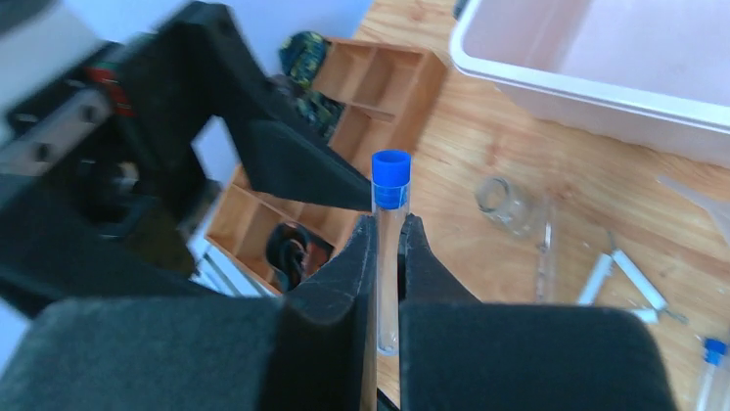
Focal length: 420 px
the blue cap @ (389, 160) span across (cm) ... 1.2
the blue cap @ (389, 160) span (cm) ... 1.9
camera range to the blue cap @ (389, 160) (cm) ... 13.6
